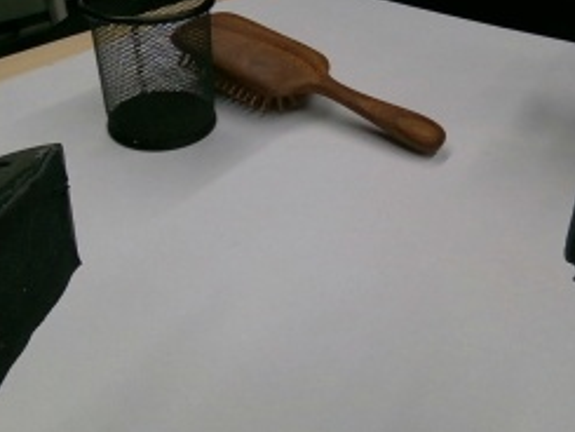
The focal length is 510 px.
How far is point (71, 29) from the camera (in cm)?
109.3
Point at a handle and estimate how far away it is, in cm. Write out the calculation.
Pixel: (414, 132)
Endpoints: (319, 83), (443, 145)
Size in pixels = sqrt((443 - 319)**2 + (145 - 83)**2) = 139 px
Physical size ~ 10.4 cm
Distance = focal length * physical size / size in pixels = 510 * 10.4 / 139 = 38.2 cm
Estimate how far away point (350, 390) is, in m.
0.22
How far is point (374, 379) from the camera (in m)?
0.23
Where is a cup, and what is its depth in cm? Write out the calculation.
Pixel: (158, 106)
Endpoints: (97, 64), (212, 64)
Size in pixels = 212 - 97 = 115 px
Physical size ~ 7.7 cm
Distance = focal length * physical size / size in pixels = 510 * 7.7 / 115 = 34.1 cm
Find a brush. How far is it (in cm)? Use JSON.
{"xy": [273, 71], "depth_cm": 39.6}
